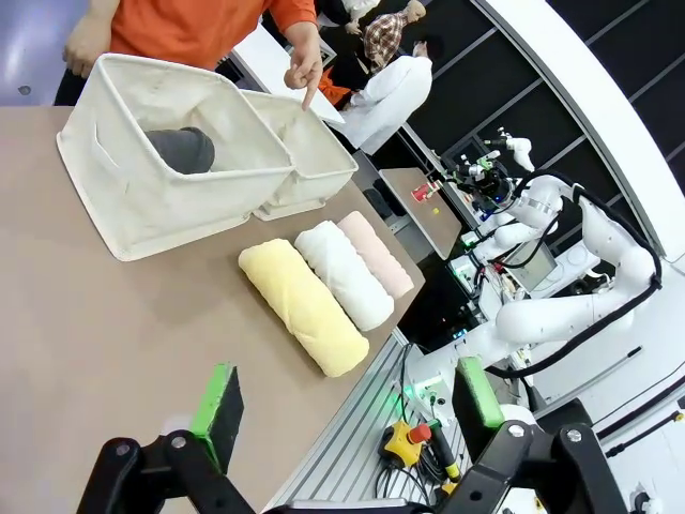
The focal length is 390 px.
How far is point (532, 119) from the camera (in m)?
3.800
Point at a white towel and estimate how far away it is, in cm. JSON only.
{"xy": [324, 245], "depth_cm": 66.7}
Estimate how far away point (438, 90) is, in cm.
409.6
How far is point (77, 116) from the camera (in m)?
0.385
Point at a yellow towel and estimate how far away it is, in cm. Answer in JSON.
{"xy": [303, 302], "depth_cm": 52.9}
